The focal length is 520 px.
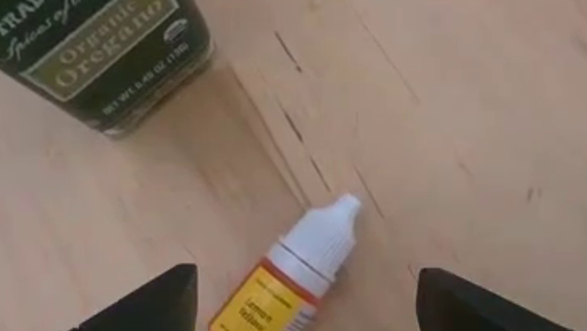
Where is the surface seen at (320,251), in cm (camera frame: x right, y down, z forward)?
(0.6, 2.0, 12.4)

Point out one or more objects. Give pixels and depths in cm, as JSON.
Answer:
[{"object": "orange-labelled bottle", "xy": [281, 297], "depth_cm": 12.0}, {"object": "oregano jar", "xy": [33, 7], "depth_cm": 8.9}]

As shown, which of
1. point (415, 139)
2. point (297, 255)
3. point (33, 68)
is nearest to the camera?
point (33, 68)

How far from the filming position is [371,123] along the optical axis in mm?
146

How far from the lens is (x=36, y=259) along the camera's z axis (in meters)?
0.146

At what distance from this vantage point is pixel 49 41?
0.322 ft

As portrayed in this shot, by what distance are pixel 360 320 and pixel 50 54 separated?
0.096 m

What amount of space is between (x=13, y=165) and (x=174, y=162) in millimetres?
50

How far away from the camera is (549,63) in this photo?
0.145 metres

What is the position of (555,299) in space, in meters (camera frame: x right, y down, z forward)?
(0.066, 0.034, 0.132)

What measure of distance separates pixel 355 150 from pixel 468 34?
0.148 feet

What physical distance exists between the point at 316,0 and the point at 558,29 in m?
0.067

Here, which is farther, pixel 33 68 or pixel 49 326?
pixel 49 326

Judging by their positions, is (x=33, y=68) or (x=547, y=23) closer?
(x=33, y=68)

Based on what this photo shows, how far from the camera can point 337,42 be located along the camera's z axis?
0.152m

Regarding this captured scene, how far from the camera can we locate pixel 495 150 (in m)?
0.141

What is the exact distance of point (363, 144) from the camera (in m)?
0.145

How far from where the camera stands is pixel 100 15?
0.102 metres
